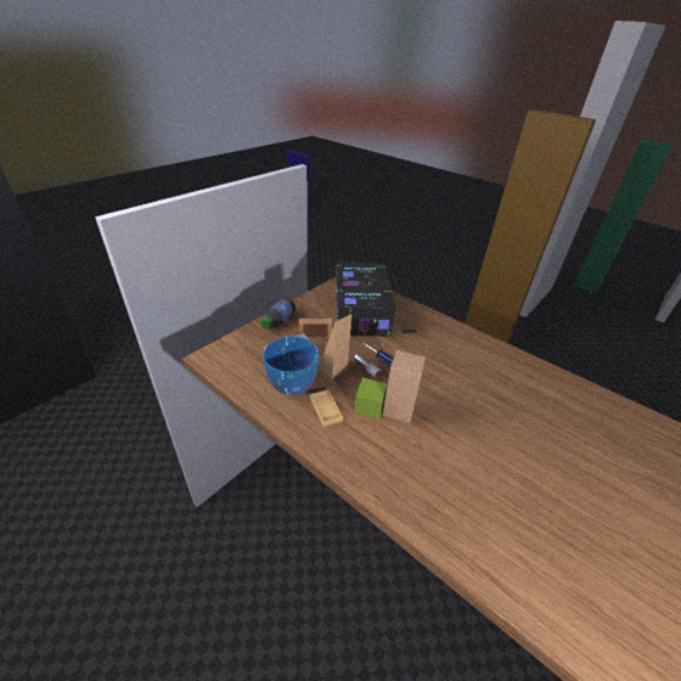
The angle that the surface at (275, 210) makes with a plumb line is 0 deg.
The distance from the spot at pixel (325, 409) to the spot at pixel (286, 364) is 0.154 meters.
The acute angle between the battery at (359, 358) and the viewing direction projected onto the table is 42 deg.
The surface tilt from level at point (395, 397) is 90 deg.
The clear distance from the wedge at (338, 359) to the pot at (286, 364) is 0.016 meters.
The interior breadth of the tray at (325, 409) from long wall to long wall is 0.036 meters.
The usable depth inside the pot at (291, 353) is 0.071 meters.
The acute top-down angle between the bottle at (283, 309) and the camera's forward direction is 26 deg.
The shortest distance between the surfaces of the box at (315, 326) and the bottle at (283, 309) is 0.046 meters.
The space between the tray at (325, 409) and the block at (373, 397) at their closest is 0.030 meters.
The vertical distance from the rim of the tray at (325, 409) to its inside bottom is 0.008 meters.
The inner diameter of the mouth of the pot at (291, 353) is 0.108 meters.
